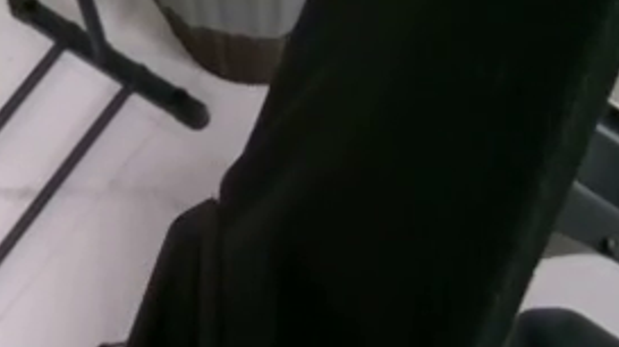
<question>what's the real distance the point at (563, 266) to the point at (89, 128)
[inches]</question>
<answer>35.6 in</answer>
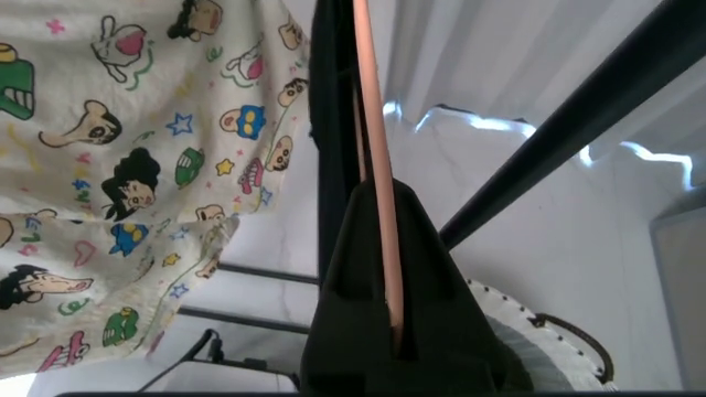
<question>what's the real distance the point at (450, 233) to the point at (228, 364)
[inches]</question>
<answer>27.4 in</answer>
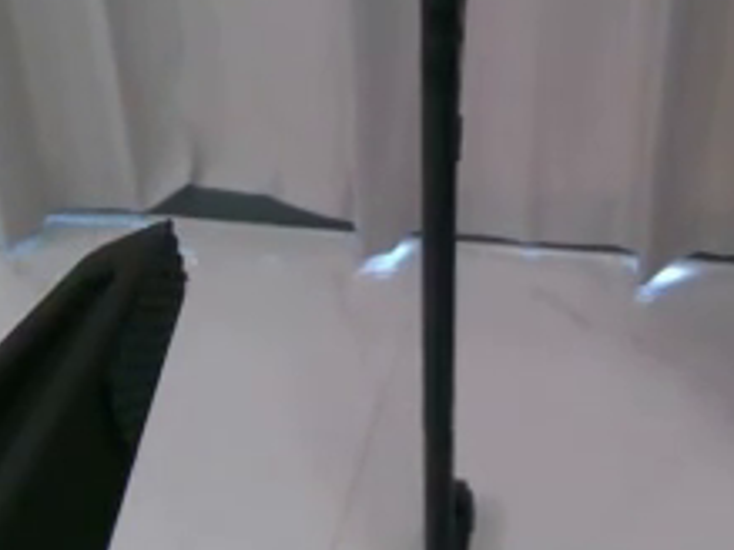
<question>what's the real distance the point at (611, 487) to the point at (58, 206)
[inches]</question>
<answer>38.6 in</answer>
